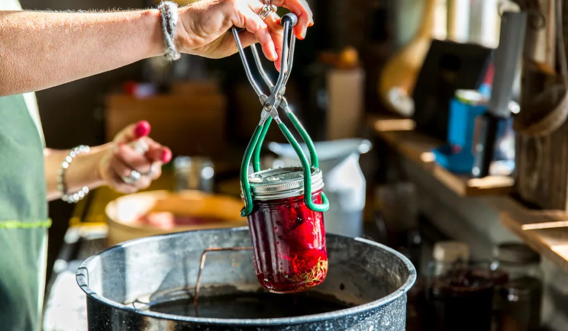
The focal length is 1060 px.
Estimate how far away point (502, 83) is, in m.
1.66
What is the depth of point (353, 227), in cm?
201.4
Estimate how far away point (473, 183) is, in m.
1.80
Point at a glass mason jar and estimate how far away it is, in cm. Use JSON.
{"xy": [287, 230], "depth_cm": 117.2}
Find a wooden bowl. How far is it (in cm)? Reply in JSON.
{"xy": [167, 211], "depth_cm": 226.5}
